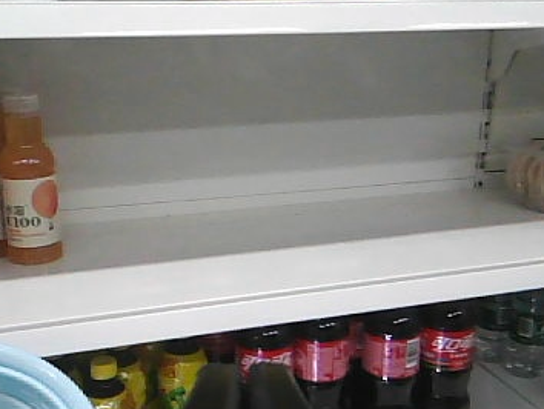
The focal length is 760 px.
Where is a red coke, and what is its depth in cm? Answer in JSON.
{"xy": [441, 403], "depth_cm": 106.0}
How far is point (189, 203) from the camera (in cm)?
109.5
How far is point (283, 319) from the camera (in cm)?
80.6
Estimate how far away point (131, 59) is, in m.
1.02
